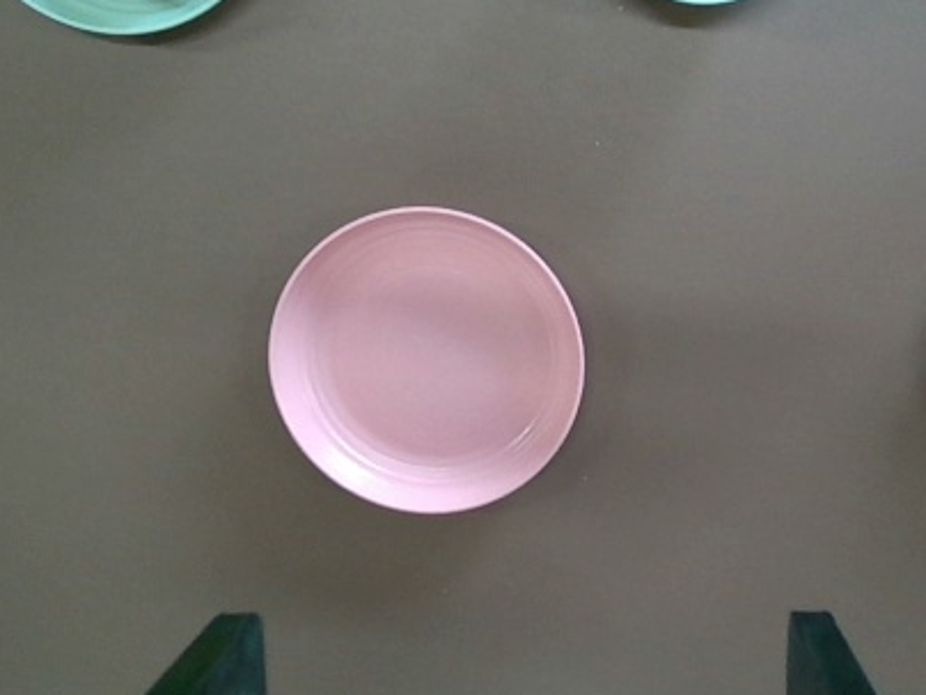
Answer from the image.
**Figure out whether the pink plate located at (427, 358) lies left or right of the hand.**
Left

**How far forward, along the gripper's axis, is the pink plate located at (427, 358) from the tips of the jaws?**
About 41.7 cm

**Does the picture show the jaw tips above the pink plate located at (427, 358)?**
No

